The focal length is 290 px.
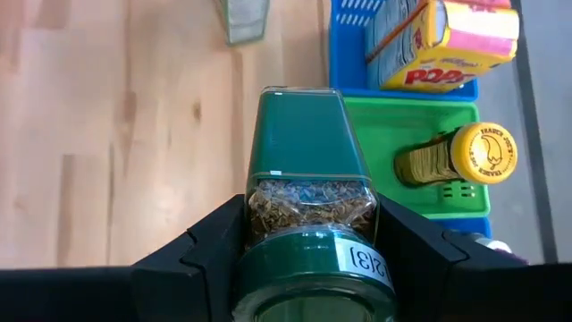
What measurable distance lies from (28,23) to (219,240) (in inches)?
14.18

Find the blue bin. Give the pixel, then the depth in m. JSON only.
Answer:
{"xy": [358, 54], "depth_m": 0.336}

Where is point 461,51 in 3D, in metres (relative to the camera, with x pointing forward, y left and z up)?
(0.219, -0.135, 0.083)

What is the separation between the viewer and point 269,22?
1.077 ft

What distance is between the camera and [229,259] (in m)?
0.078

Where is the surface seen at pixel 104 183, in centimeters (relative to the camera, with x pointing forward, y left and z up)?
(28.1, 17.5, -2.3)

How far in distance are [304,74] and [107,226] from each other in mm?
254

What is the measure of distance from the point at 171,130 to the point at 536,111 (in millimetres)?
1707

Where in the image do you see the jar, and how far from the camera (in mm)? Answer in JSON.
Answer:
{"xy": [307, 201], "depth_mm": 83}

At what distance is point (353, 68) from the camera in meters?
0.334

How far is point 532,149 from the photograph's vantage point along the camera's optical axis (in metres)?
1.332

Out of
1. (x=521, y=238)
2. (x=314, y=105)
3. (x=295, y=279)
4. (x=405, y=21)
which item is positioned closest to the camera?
(x=295, y=279)

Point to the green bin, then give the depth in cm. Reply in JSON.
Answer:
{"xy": [392, 125], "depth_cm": 32.5}

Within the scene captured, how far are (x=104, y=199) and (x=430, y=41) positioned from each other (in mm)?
316

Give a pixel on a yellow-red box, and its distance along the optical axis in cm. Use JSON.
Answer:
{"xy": [443, 40], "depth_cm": 21.2}

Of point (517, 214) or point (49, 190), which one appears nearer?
point (49, 190)

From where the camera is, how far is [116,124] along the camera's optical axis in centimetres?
29.0

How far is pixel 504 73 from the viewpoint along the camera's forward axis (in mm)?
1365

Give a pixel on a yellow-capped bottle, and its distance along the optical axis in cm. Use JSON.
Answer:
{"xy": [460, 160], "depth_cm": 22.1}

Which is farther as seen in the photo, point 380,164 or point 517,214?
point 517,214

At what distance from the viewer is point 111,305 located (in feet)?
0.117

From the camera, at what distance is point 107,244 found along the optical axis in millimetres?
274
